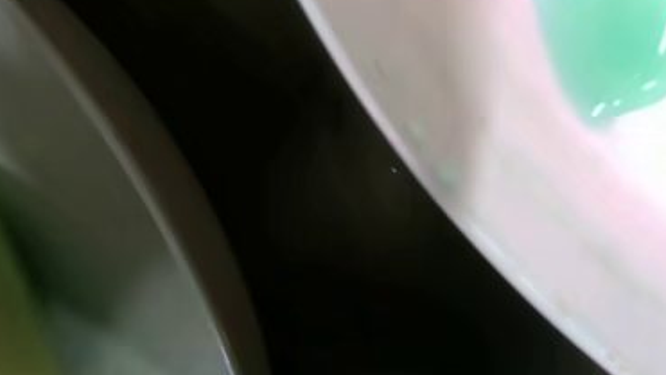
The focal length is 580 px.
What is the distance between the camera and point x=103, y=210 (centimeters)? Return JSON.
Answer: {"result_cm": 10.4}
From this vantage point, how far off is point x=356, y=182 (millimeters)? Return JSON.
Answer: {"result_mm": 83}
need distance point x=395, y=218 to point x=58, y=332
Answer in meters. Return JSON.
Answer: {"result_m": 0.078}
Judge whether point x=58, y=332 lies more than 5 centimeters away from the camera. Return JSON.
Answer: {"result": true}
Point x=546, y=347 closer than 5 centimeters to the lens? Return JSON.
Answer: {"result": false}
